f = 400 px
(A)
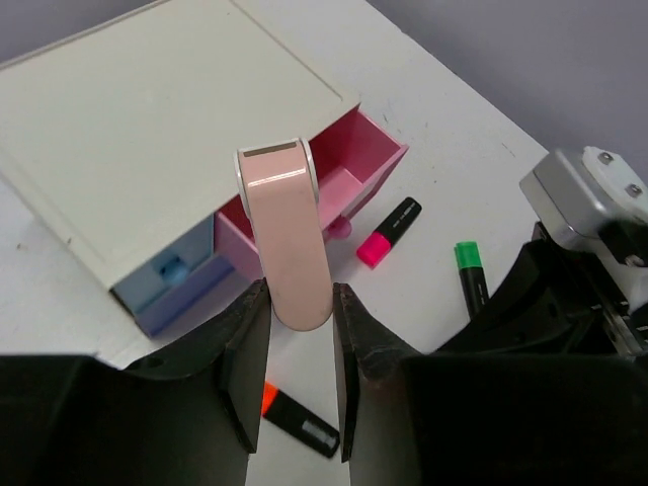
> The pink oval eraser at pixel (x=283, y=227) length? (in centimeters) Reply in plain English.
close to 6.8 centimeters
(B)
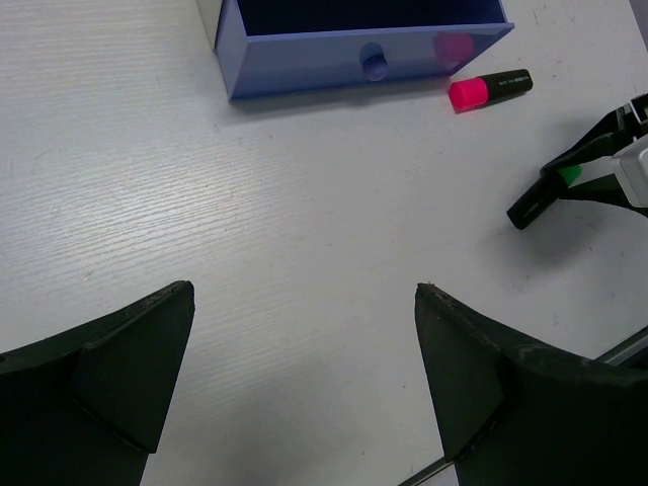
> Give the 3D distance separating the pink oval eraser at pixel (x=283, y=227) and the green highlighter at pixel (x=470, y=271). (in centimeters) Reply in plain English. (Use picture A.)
~36.6 centimeters
